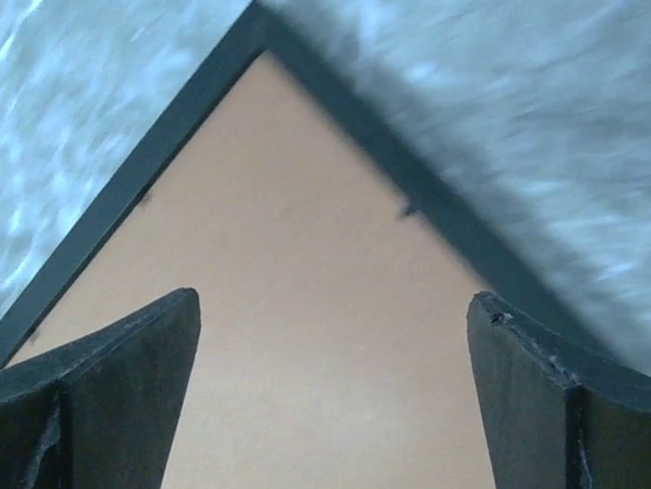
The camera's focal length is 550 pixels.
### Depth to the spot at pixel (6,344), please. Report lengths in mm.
363 mm

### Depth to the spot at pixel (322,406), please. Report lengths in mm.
288 mm

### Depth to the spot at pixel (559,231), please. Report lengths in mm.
239 mm

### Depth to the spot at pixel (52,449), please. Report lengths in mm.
80 mm

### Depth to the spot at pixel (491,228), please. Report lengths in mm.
249 mm

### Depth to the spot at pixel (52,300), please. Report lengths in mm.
346 mm

